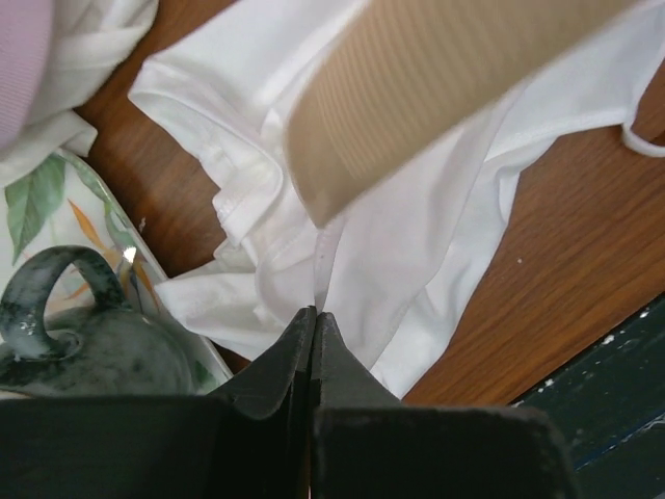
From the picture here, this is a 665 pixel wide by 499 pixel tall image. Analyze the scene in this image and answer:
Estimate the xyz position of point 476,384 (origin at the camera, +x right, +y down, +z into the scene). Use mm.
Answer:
(83, 80, 245)

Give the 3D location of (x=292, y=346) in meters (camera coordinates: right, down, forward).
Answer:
(-0.012, 0.024, 0.104)

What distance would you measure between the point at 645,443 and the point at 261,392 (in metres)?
0.28

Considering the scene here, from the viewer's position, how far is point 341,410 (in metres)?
0.03

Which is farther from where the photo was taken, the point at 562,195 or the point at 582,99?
the point at 562,195

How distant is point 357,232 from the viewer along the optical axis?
0.607ft

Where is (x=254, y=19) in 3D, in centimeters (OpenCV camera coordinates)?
(-4.0, -11.1, 19.0)

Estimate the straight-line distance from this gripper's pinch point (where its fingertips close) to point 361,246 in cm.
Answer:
4.8

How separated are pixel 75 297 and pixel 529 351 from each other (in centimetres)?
26.6

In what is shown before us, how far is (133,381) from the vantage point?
17.3 centimetres

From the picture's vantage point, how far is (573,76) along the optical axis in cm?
18.8

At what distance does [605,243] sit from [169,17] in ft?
0.83

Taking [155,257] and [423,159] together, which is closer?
[423,159]

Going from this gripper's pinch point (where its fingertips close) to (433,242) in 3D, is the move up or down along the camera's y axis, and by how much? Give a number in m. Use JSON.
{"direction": "up", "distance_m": 0.029}

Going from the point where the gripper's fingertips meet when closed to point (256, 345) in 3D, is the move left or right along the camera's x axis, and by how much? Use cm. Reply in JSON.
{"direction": "left", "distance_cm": 3.0}

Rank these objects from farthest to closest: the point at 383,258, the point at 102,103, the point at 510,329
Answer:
the point at 510,329 → the point at 102,103 → the point at 383,258

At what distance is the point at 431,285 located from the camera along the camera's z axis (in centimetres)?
20.0

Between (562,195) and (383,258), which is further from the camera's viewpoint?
(562,195)

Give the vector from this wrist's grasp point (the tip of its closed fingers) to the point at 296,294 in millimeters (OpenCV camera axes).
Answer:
(-11, -5, 36)

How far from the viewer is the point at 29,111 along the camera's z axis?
152 mm

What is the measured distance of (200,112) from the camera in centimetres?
18.1

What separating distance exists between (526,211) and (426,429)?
0.684 feet

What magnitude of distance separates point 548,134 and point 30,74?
0.22 m

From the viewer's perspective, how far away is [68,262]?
0.16 metres

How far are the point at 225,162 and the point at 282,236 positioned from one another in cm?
5.2

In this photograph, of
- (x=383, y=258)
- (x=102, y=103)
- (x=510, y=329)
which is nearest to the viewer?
(x=383, y=258)

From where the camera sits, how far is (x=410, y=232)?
0.18m
